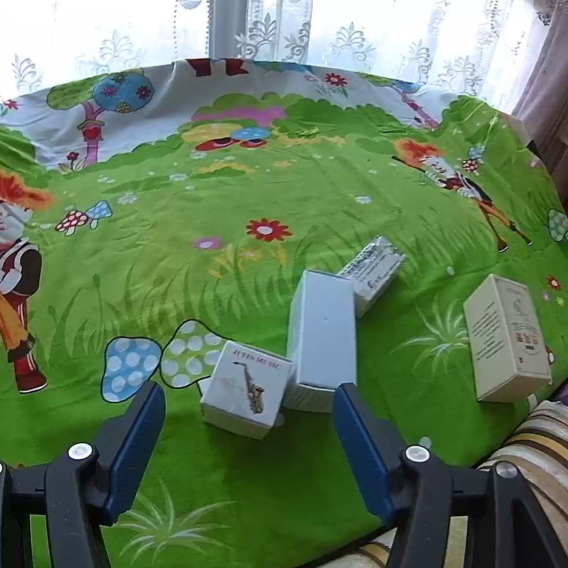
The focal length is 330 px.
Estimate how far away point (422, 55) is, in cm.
53.4
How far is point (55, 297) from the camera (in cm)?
24.5
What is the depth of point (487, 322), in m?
0.22
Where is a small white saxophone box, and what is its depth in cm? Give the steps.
Position in the image: (245, 391)
Opposite edges: (207, 379), (282, 402)
Size in the image = √((282 − 207)² + (402 − 379)²) = 78 px
Real size ≈ 4.2 cm
Depth = focal length × real size / size in the image = 330 × 4.2 / 78 = 17.8 cm
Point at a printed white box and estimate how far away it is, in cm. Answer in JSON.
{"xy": [373, 268], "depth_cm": 24.9}
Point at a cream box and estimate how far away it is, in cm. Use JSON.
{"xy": [506, 338], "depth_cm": 19.2}
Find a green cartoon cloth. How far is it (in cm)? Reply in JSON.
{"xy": [200, 279], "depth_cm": 26.3}
